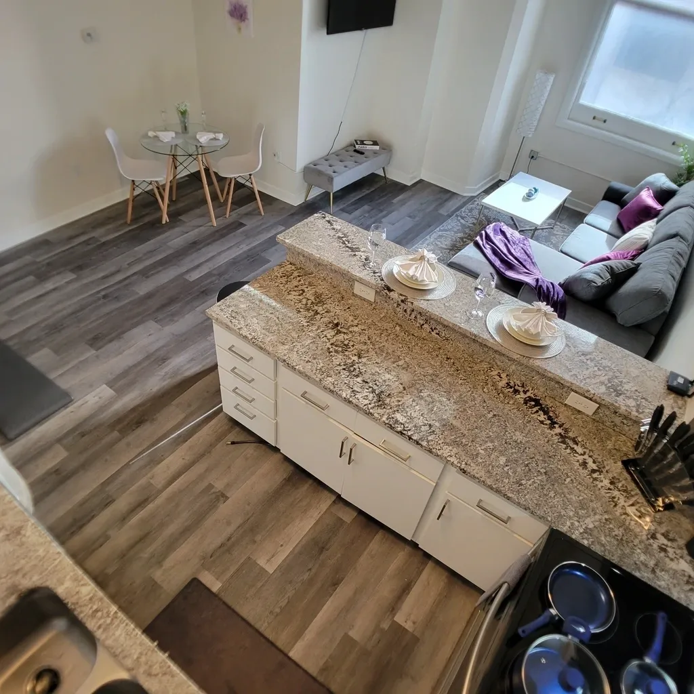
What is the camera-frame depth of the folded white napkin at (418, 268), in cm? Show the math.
Edges: (398, 266), (436, 266)
Actual size parallel to the image plane ≈ 16.6 cm
Size in the image = 436 − 398 = 38 px
Focal length ≈ 490 px
Distance from the camera = focal length × actual size ÷ size in the image = 490 × 16.6 ÷ 38 = 214.1 cm
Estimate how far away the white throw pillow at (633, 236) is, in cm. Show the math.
Edges: (611, 250), (656, 223)
Actual size parallel to the image plane ≈ 37.9 cm
Size in the image = √((656 − 611)² + (250 − 223)²) = 52 px
Distance from the camera = focal length × actual size ÷ size in the image = 490 × 37.9 ÷ 52 = 357.1 cm
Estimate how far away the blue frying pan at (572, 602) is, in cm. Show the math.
Edges: (520, 627), (609, 627)
Actual size parallel to the image plane ≈ 23.8 cm
Size in the image = 609 − 520 = 89 px
Distance from the camera = focal length × actual size ÷ size in the image = 490 × 23.8 ÷ 89 = 131.0 cm
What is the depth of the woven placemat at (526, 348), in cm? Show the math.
Edges: (490, 310), (559, 354)
Actual size parallel to the image plane ≈ 32.7 cm
Size in the image = √((559 − 490)² + (354 − 310)²) = 82 px
Distance from the camera = focal length × actual size ÷ size in the image = 490 × 32.7 ÷ 82 = 195.4 cm
